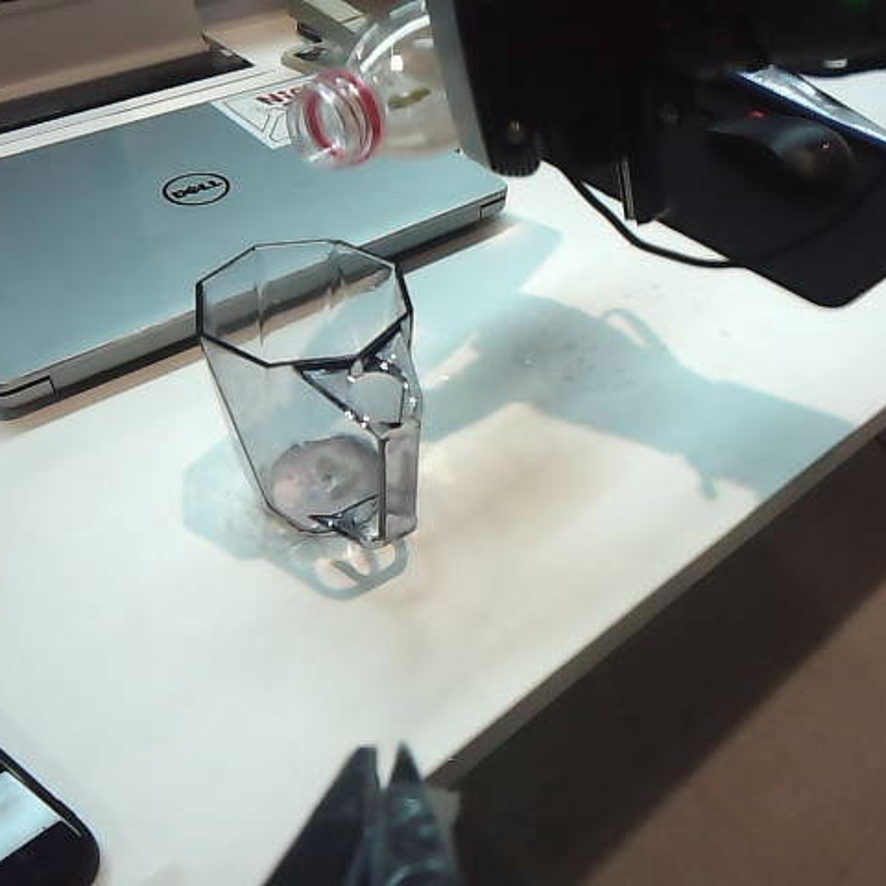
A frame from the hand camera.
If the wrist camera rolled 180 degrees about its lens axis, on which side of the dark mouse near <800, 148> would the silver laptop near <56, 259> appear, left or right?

right

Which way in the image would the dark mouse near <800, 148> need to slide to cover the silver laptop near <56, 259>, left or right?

left

